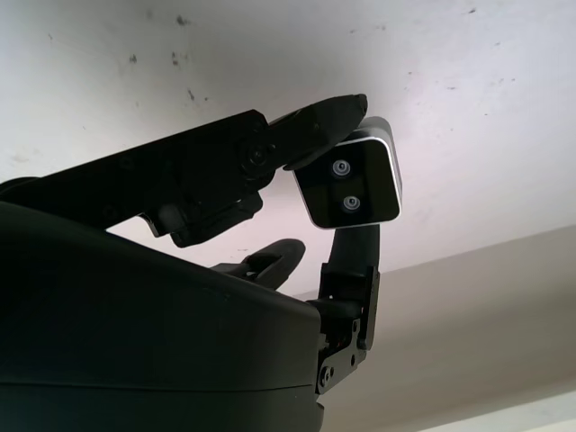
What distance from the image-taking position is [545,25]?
19.1 cm

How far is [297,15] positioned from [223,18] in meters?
0.033

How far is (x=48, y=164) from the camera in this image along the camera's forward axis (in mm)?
215

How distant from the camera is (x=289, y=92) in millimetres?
198

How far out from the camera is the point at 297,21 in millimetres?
163

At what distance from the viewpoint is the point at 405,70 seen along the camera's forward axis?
0.200 metres

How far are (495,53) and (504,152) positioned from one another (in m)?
0.119

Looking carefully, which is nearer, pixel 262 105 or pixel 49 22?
pixel 49 22

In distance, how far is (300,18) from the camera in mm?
163

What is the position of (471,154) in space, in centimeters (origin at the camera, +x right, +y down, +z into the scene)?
(14.4, -5.1, 28.8)

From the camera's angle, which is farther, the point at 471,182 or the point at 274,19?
the point at 471,182

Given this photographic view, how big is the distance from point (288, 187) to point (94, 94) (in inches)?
5.87

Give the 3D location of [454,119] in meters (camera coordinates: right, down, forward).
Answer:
(0.110, -0.068, 0.245)

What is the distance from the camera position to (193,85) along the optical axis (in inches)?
7.27

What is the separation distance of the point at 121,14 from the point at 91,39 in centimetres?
1.9

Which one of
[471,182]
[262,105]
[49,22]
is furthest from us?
[471,182]

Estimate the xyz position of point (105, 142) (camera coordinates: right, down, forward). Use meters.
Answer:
(-0.112, -0.044, 0.208)

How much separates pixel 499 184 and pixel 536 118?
0.305ft

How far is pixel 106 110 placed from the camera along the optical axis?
7.42 inches

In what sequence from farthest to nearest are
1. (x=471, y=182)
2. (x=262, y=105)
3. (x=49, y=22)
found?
(x=471, y=182) → (x=262, y=105) → (x=49, y=22)

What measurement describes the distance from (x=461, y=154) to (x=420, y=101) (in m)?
0.085

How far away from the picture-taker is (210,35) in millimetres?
163
